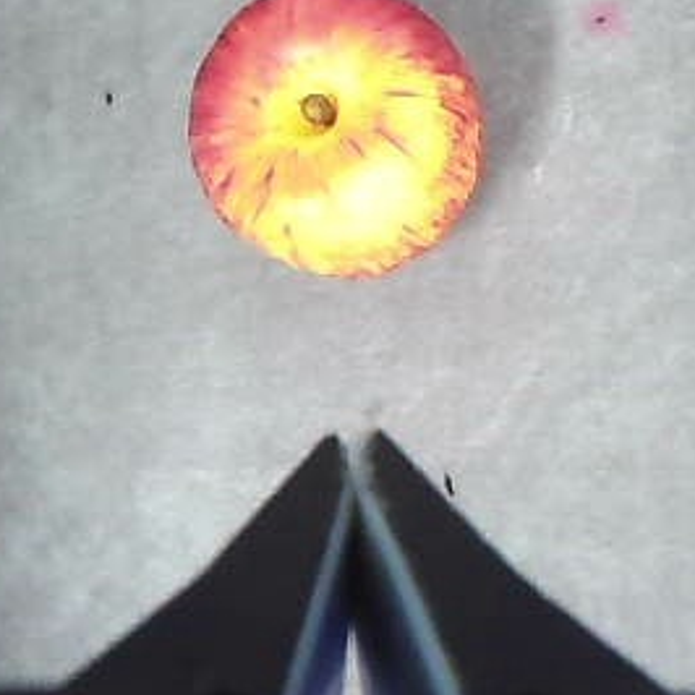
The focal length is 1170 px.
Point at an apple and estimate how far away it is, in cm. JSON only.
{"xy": [335, 124], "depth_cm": 28.0}
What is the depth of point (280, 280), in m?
0.350
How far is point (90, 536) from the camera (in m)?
0.367
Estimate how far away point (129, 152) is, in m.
0.376
